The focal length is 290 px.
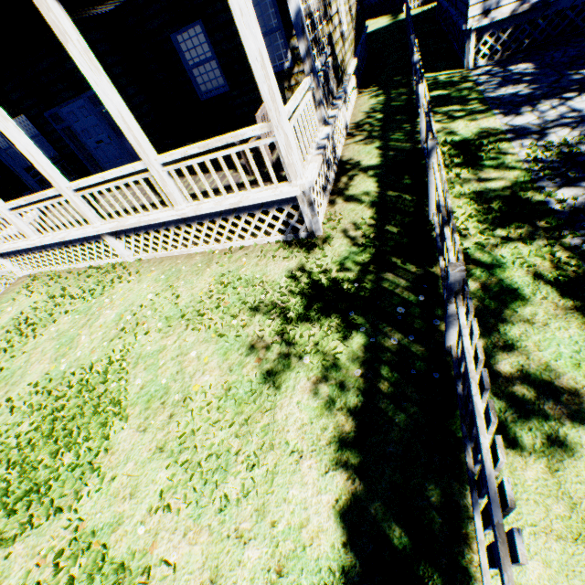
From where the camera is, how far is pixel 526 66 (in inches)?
303

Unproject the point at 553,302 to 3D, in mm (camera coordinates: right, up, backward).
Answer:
(2907, -107, -3258)

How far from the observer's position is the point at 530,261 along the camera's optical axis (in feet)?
12.1

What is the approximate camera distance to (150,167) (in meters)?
5.20

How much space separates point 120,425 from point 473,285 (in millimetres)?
5086

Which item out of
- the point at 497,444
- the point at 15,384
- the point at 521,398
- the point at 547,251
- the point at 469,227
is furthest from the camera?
the point at 15,384

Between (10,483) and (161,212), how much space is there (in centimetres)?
482

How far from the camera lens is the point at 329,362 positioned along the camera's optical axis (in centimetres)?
366

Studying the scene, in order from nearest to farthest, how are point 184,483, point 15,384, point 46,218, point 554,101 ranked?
point 184,483 < point 15,384 < point 554,101 < point 46,218

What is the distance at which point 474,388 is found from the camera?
192 centimetres

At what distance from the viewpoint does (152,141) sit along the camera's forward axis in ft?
29.7

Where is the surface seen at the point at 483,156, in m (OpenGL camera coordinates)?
(3.58, 2.55, -5.50)

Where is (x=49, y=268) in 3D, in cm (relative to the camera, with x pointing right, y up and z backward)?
(-726, 72, -875)

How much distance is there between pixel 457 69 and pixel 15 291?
15.2 meters

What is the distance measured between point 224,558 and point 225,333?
268cm

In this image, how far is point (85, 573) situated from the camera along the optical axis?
294 centimetres

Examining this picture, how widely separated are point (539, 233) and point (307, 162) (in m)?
3.67

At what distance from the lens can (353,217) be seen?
562 cm

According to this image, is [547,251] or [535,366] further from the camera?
[547,251]

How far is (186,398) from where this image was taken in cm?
399

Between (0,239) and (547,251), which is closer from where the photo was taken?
(547,251)

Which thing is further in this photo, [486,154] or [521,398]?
[486,154]

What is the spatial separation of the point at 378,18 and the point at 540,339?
2888 cm
